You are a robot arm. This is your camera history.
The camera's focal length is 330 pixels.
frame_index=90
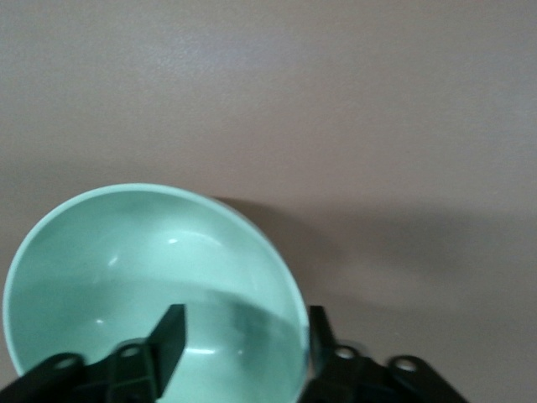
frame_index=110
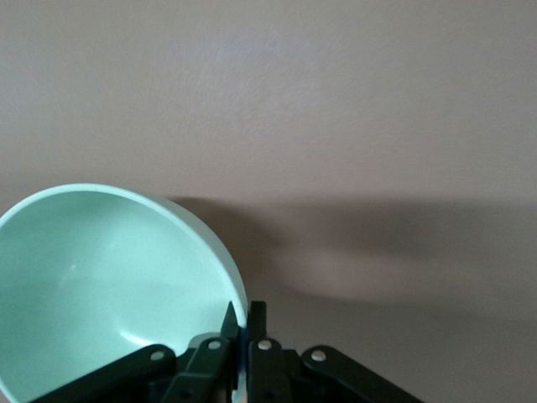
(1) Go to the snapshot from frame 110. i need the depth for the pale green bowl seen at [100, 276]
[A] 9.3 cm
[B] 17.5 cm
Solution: [B]
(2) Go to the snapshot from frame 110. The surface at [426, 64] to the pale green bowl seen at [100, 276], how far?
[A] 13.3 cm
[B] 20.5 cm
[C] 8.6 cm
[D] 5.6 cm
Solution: [B]
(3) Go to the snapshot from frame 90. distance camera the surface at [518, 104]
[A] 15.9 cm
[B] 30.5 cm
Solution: [A]
